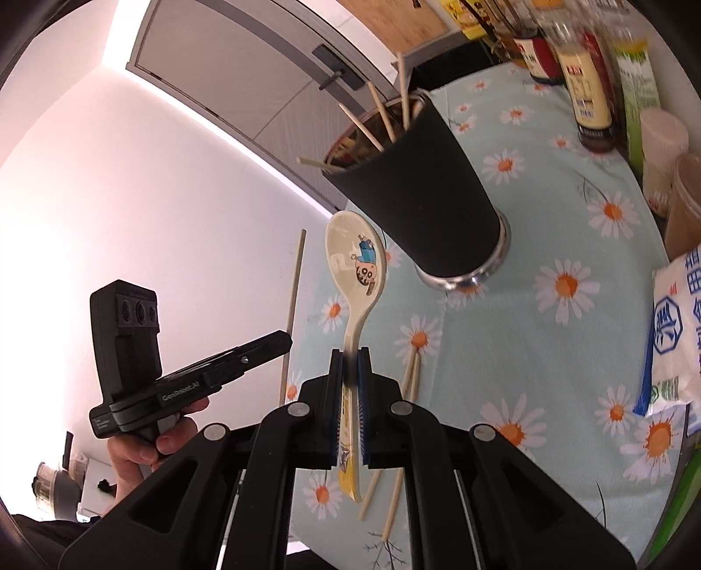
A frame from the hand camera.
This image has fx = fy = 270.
the surface at 149,146 / the surface at 142,202 distance:
34 centimeters
sensor-to-surface at 147,179 distance:
102 centimeters
the surface at 492,224 distance from viewpoint:
22 centimeters
the surface at 267,205 to the surface at 515,150 depth separation:
127 centimeters
estimated depth of the surface at 176,123:
110 centimeters
